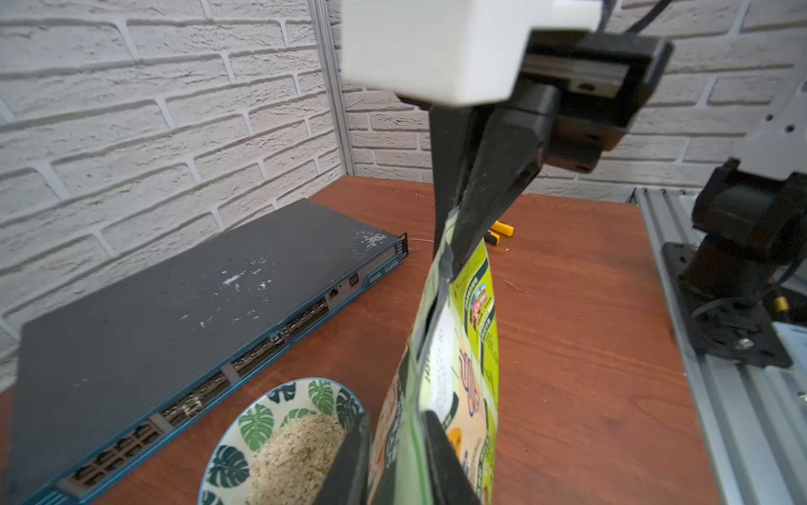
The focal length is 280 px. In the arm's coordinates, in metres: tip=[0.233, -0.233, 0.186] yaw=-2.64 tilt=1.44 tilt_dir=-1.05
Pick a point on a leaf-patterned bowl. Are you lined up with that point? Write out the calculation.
Leaf-patterned bowl: at (304, 397)
Going straight down, the gripper lands at: (398, 421)
Offset right in the image: about -0.100 m
Offset up in the image: about 0.094 m
Image right, in the arm's axes = (cos(yaw), sin(yaw)) = (cos(-2.64), sin(-2.64)) = (-0.877, -0.481)
Image up, in the arm's axes = (-sin(yaw), cos(yaw)) = (0.481, -0.877)
Move = offset right * image right + offset up * image up = -0.100 * (-0.877, -0.481) + 0.094 * (0.481, -0.877) = (0.133, -0.034) m
Goal = tip + move = (0.233, -0.233) + (0.133, -0.034) = (0.366, -0.267) m
Distance to move = sqrt(0.133^2 + (-0.034)^2) = 0.137 m
Lined up (within 0.02 m)? 0.137 >= 0.02, so no
